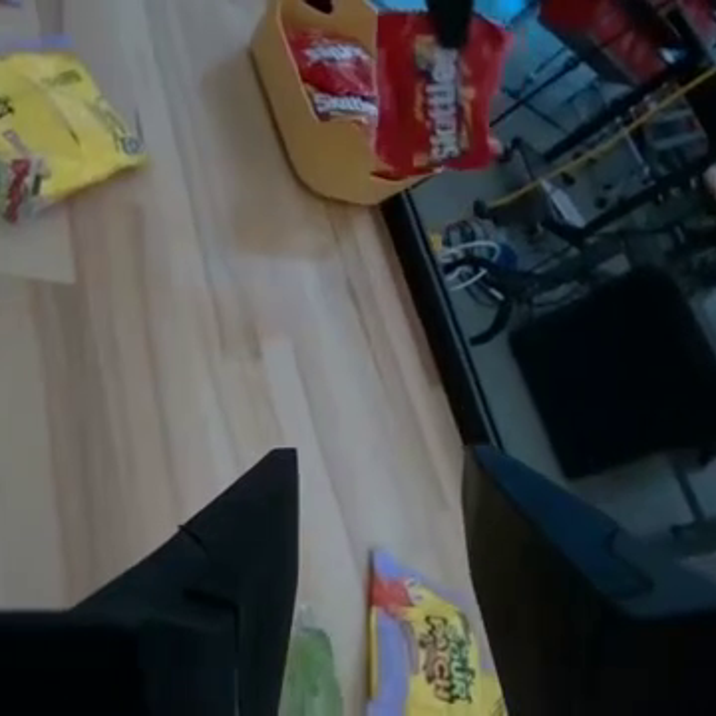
Describe the move, relative to the hand, that would put the fingertips at the yellow packet located at column 16, row 90.
13.9 centimeters to the left, 6.8 centimeters up, 21.2 centimeters forward.

Could you work out the full three-part move from my fingertips to the red candy packet located at column 438, row 82?
5.5 centimeters to the right, 7.3 centimeters up, 25.5 centimeters forward.

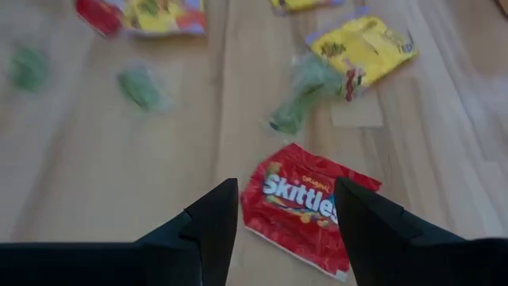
Describe the move, relative to the hand, that would put the fingertips at the crinkly red candy packet located at column 288, row 202.
1.1 centimeters to the right, 4.6 centimeters down, 6.0 centimeters forward.

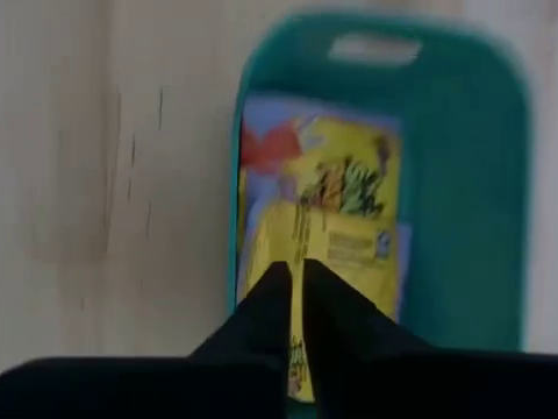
Describe the move, relative to the hand, that would put the fingertips at the teal bin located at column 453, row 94.
6.9 centimeters to the right, 4.7 centimeters up, 5.9 centimeters forward.

